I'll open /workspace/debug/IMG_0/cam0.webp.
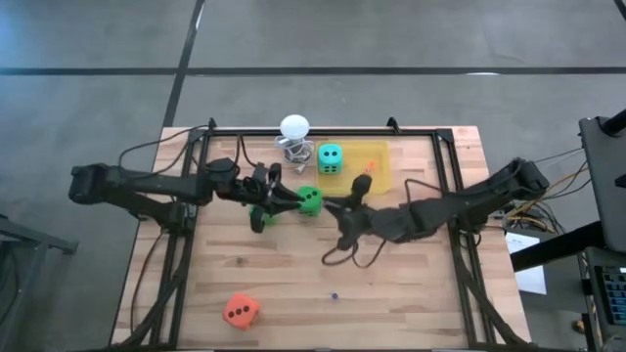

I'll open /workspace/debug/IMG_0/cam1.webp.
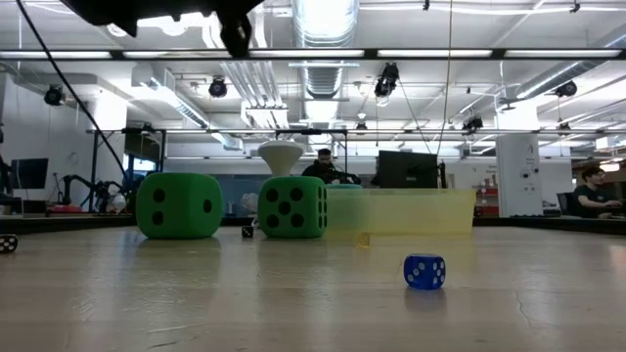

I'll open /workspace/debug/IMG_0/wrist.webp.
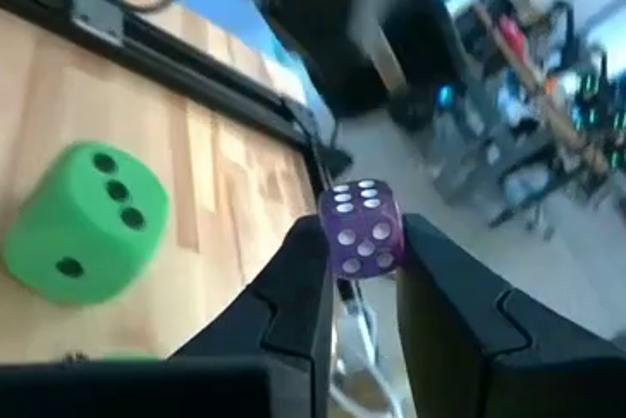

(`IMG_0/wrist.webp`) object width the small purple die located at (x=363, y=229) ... 14 mm
